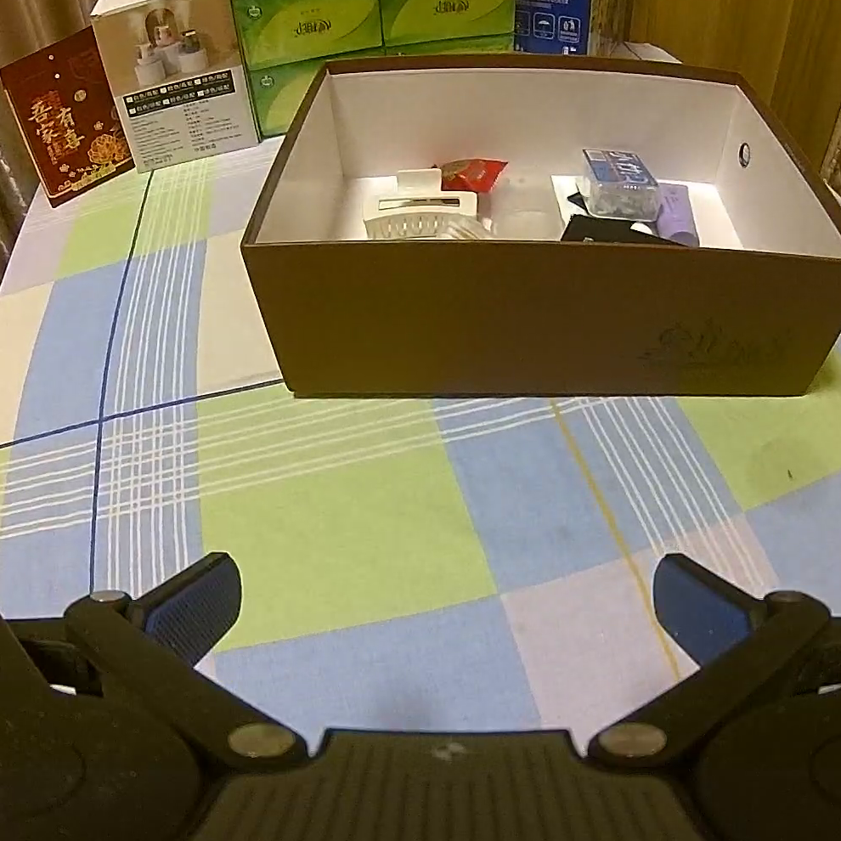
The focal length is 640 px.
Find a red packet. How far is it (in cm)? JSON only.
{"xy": [474, 173], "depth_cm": 47.6}
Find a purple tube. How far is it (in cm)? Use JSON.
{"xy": [678, 214], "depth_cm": 45.1}
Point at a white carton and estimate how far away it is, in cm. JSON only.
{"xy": [172, 87], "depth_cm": 50.2}
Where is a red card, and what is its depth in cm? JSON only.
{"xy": [66, 116], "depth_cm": 47.9}
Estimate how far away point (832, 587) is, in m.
0.30
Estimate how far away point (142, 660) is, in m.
0.07
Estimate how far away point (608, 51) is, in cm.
68.6
